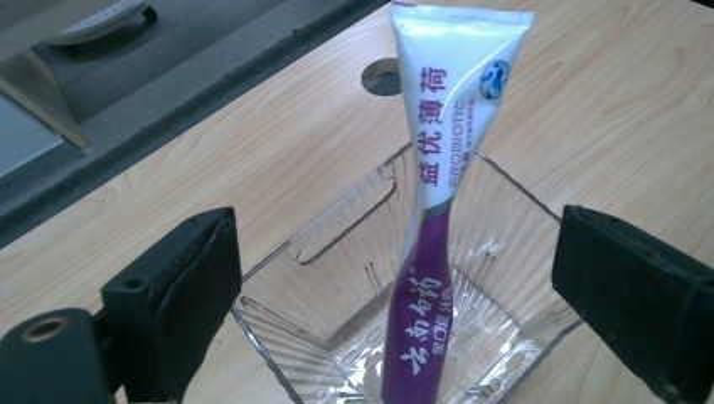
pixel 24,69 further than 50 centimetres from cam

yes

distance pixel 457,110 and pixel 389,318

roughly 9 centimetres

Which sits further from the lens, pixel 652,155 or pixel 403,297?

pixel 652,155

